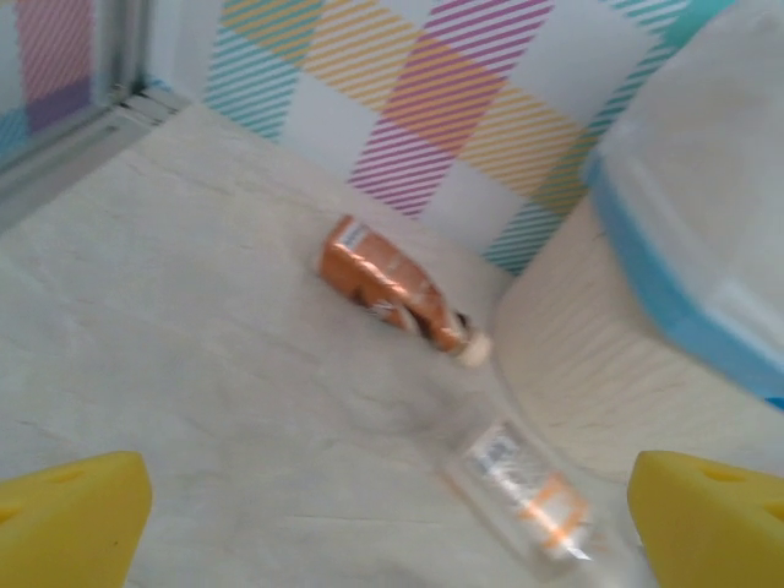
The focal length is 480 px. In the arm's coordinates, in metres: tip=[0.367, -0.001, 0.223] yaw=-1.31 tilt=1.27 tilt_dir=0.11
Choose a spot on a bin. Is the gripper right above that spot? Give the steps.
Bin: at (686, 245)
Spot straight below the gripper: below the picture
Offset right in the picture ≈ 0.201 m
Offset up in the picture ≈ 0.178 m
Picture right, in the arm's axes = (cos(yaw), sin(yaw)) = (cos(-1.31), sin(-1.31)) = (0.258, -0.966)
Picture up, in the arm's axes = (-sin(yaw), cos(yaw)) = (0.966, 0.258)
Move = offset right · picture right + offset up · picture up = 0.201 · (0.258, -0.966) + 0.178 · (0.966, 0.258) = (0.224, -0.148) m
Target = tip + move = (0.367, -0.001) + (0.224, -0.148) = (0.591, -0.149) m
Distance to move = √(0.224² + (-0.148)²) = 0.268 m
Lined up (within 0.02 m)? 0.268 ≥ 0.02, so no
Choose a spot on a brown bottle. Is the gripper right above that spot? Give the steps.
Brown bottle: at (390, 292)
Spot straight below the gripper: below the picture
Offset right in the picture ≈ 0.076 m
Offset up in the picture ≈ 0.220 m
Picture right, in the arm's axes = (cos(yaw), sin(yaw)) = (cos(-1.31), sin(-1.31)) = (0.258, -0.966)
Picture up, in the arm's axes = (-sin(yaw), cos(yaw)) = (0.966, 0.258)
Move = offset right · picture right + offset up · picture up = 0.076 · (0.258, -0.966) + 0.220 · (0.966, 0.258) = (0.232, -0.017) m
Target = tip + move = (0.367, -0.001) + (0.232, -0.017) = (0.599, -0.018) m
Distance to move = √(0.232² + (-0.017)²) = 0.233 m
Lined up (within 0.02 m)? 0.233 ≥ 0.02, so no
